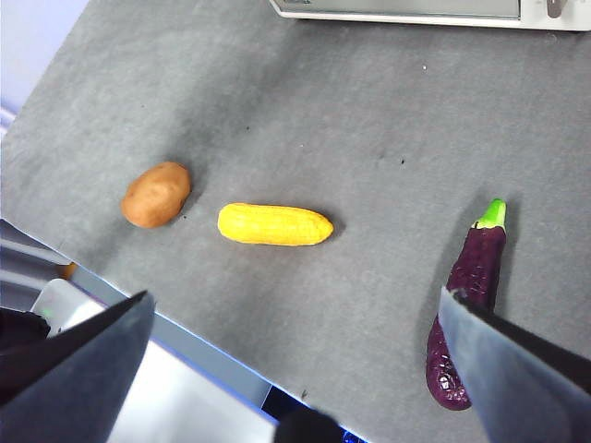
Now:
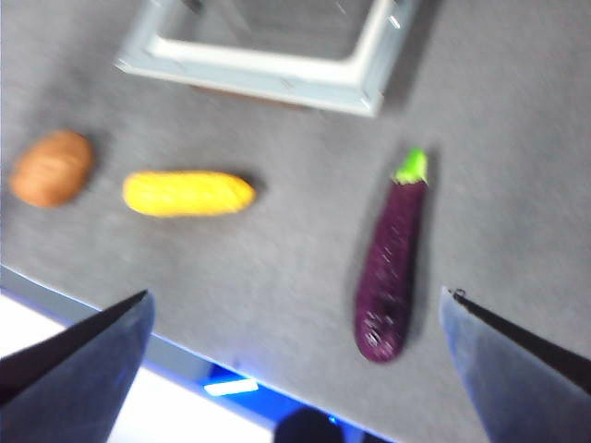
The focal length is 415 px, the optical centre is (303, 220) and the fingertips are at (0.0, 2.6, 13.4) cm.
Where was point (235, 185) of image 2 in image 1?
[317, 221]
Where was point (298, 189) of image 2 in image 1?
[375, 229]
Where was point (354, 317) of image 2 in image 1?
[425, 360]
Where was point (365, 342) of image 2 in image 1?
[436, 387]
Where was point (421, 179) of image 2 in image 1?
[501, 228]
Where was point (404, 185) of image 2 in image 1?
[483, 232]
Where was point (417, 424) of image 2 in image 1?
out of view
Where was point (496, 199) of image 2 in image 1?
[577, 256]
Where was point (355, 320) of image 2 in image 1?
[426, 363]
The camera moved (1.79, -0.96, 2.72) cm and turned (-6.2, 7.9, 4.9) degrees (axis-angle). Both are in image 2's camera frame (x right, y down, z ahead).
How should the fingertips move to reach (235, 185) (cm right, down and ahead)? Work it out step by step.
Same point in image 1: (317, 221)
Lens distortion: small
Without the rotation = (317, 221) rotated by (6.2, -7.9, -4.9) degrees = (258, 177)
Shift in x = 258 - 235 = 23 px
Pixels from centre = 258 - 303 = -45 px
Depth = (focal length × move right - pixels from centre × move ahead) / shift = (415 × 1.79 - (-45) × 2.72) / 23 = (742.85 - (-122.4)) / 23 = 865.25 / 23 = 37.6 cm
Right of the camera = (x - centre x) × depth / focal length = (235 - 303) × 37.6 / 415 = -6.2 cm
Down from the camera = (y - centre y) × depth / focal length = (185 - 220) × 37.6 / 415 = -3.2 cm
Offset = (right, down, depth) - fingertips = (-6.2, -3.2, 37.6) - (0.0, 2.6, 13.4) = (-6.2, -5.8, 24.2) cm
Is that point where the fingertips would close? no
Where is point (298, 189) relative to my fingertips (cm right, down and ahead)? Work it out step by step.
Same point in image 1: (375, 229)
Lens distortion: small
Without the rotation = (375, 229) rotated by (6.2, -7.9, -4.9) degrees = (316, 180)
Shift in x = 316 - 298 = 18 px
Pixels from centre = 316 - 303 = 13 px
Depth = (focal length × move right - pixels from centre × move ahead) / shift = (415 × 1.79 - 13 × 2.72) / 18 = (742.85 - 35.36) / 18 = 707.49 / 18 = 39.3 cm
Right of the camera = (x - centre x) × depth / focal length = (298 - 303) × 39.3 / 415 = -0.5 cm
Down from the camera = (y - centre y) × depth / focal length = (189 - 220) × 39.3 / 415 = -2.9 cm
Offset = (right, down, depth) - fingertips = (-0.5, -2.9, 39.3) - (0.0, 2.6, 13.4) = (-0.5, -5.5, 25.9) cm
Is that point where the fingertips would close? no
